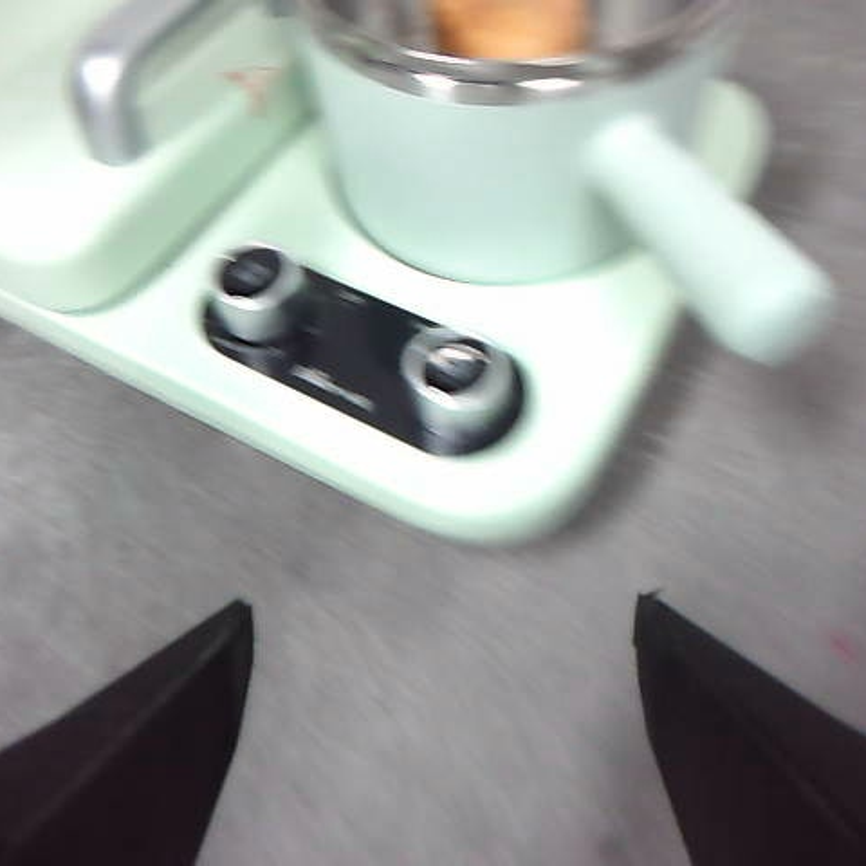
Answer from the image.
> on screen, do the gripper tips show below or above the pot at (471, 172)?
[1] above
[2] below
[2]
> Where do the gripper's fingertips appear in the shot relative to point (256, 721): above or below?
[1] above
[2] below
[1]
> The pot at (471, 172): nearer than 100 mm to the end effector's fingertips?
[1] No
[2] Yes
[1]
